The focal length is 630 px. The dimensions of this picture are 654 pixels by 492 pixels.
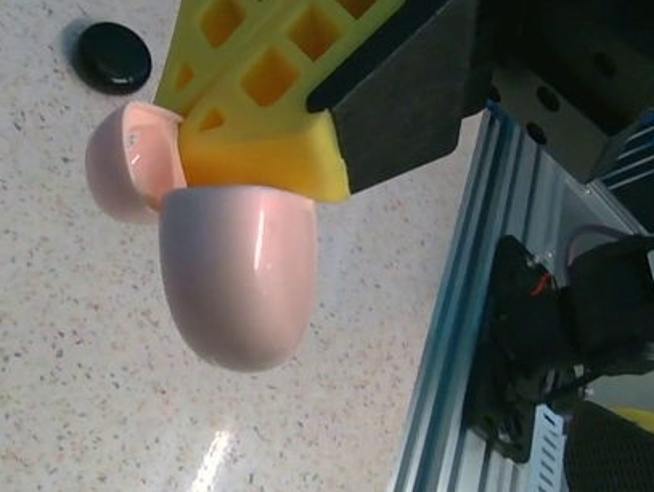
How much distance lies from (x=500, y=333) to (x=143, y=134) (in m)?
0.468

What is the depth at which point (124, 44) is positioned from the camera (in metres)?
0.373

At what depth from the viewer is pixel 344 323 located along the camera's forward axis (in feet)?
1.463

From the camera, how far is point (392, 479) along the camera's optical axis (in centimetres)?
42.9

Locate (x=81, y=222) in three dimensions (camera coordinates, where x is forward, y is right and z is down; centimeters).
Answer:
(33.9, -13.8, -1.3)

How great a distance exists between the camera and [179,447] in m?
0.337

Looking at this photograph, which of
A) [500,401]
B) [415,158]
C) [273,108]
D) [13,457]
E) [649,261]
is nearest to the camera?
[273,108]

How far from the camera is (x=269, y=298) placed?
0.325ft

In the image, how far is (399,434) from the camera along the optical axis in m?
0.447

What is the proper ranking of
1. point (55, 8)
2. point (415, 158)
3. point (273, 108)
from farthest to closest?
point (55, 8), point (415, 158), point (273, 108)

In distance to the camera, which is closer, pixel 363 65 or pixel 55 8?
pixel 363 65

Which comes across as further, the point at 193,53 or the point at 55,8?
the point at 55,8

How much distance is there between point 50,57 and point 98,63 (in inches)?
1.20

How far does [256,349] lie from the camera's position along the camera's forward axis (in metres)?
0.102

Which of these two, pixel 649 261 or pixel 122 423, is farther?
pixel 649 261

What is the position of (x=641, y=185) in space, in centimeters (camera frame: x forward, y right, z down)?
(78.0, 37.2, -7.3)

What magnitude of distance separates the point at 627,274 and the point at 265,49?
0.404m

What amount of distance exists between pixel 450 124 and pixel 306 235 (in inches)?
2.04

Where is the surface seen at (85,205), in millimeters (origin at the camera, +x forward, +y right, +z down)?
(344, -138, -23)

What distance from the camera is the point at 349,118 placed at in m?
0.116

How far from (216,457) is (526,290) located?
1.131ft

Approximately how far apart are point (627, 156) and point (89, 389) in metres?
0.677

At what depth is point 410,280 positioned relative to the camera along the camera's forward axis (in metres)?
0.507
